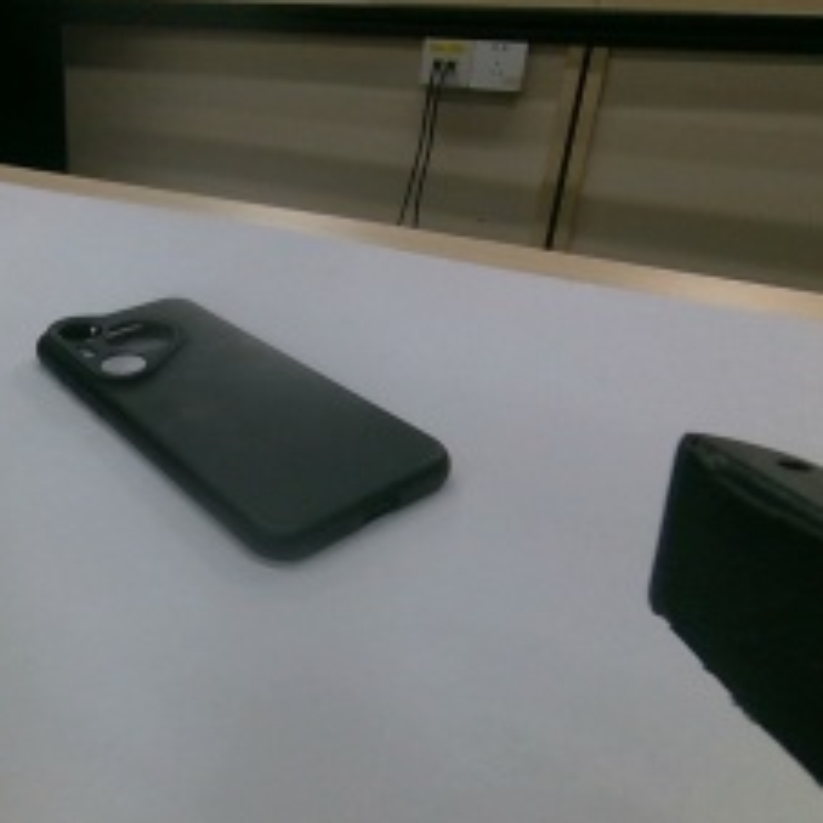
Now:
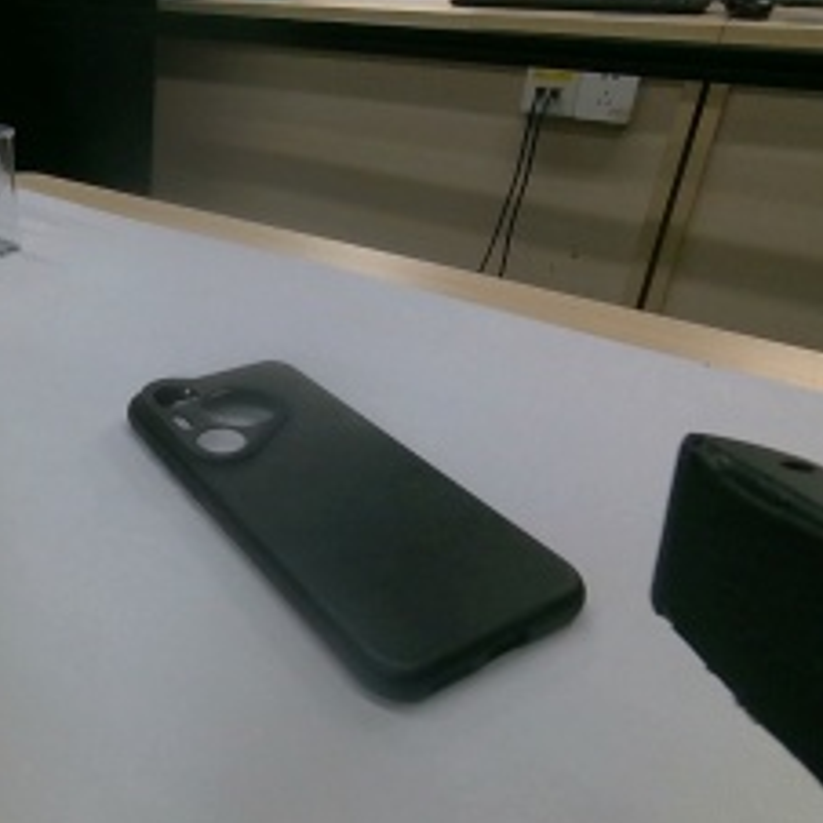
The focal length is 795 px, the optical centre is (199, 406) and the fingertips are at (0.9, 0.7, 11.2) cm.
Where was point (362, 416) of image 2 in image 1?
[252, 336]
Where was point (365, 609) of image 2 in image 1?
[253, 488]
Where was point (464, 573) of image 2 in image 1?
[342, 453]
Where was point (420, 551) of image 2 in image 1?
[303, 438]
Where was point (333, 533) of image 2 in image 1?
[225, 430]
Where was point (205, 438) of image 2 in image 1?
[108, 364]
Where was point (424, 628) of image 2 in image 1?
[305, 497]
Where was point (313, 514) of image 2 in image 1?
[208, 417]
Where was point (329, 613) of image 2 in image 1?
[221, 494]
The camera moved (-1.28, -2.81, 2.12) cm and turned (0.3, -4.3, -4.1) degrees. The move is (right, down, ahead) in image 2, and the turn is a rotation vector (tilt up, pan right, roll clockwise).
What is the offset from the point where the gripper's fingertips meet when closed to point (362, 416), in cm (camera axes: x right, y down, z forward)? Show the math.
In image 1: (252, 336)
Lens distortion: small
With the camera's turn undone = (252, 336) rotated by (-0.3, 4.3, 4.1) degrees = (317, 346)
Shift in y = 346 - 416 = -70 px
Pixels from centre = 346 - 406 = -60 px
Depth = (focal length · move down - pixels from centre · move ahead) / shift = (795 · (-2.81) - (-60) · 2.12) / (-70) = (-2233.95 - (-127.2)) / (-70) = -2106.75 / (-70) = 30.1 cm
Right of the camera = (x - centre x) · depth / focal length = (362 - 199) · 30.1 / 795 = 6.2 cm
Down from the camera = (y - centre y) · depth / focal length = (416 - 406) · 30.1 / 795 = 0.4 cm
From the fingertips = (right, down, depth) - fingertips = (6.2, 0.4, 30.1) - (0.9, 0.7, 11.2) = (5.3, -0.3, 18.9) cm
Would the fingertips close on that exact spot? no
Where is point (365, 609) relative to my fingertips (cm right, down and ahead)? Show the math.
In image 1: (253, 488)
Lens distortion: small
With the camera's turn undone = (253, 488) rotated by (-0.3, 4.3, 4.1) degrees = (307, 499)
Shift in y = 499 - 609 = -110 px
Pixels from centre = 499 - 406 = 93 px
Depth = (focal length · move down - pixels from centre · move ahead) / shift = (795 · (-2.81) - 93 · 2.12) / (-110) = (-2233.95 - 197.16) / (-110) = -2431.11 / (-110) = 22.1 cm
Right of the camera = (x - centre x) · depth / focal length = (365 - 199) · 22.1 / 795 = 4.6 cm
Down from the camera = (y - centre y) · depth / focal length = (609 - 406) · 22.1 / 795 = 5.6 cm
From the fingertips = (right, down, depth) - fingertips = (4.6, 5.6, 22.1) - (0.9, 0.7, 11.2) = (3.7, 4.9, 10.9) cm
Would the fingertips close on that exact spot? no
